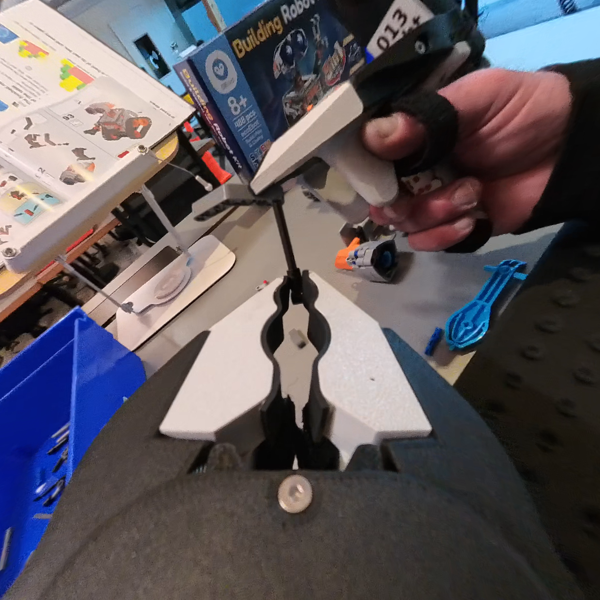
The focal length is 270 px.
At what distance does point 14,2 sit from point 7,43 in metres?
7.36

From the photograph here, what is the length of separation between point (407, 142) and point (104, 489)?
0.17 metres

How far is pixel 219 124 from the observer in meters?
0.41

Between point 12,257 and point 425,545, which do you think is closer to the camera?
point 425,545

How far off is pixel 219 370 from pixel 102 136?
436 millimetres

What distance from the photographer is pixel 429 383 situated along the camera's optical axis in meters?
0.07

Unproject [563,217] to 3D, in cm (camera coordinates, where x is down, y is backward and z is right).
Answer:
(-5.2, -17.4, 16.4)

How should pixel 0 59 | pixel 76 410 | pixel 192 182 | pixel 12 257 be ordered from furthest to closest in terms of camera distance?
pixel 192 182
pixel 0 59
pixel 12 257
pixel 76 410

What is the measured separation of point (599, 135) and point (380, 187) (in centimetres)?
11.3

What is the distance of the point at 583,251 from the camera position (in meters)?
0.19

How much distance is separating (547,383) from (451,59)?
7.30 inches

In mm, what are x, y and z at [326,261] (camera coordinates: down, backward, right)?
(-48, -337, 32)

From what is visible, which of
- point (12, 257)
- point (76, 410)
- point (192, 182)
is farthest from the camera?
point (192, 182)

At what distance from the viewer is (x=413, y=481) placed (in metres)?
0.05

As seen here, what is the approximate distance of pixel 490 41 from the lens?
52.6 cm

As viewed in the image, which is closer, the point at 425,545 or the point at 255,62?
the point at 425,545

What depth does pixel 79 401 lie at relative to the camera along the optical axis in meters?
0.20

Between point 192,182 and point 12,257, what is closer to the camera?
point 12,257

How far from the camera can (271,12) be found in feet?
1.27

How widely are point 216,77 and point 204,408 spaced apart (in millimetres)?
459

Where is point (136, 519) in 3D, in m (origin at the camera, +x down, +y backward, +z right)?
(0.037, -0.045, -0.028)

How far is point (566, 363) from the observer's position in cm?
15.6

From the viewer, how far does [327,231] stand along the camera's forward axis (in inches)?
14.77
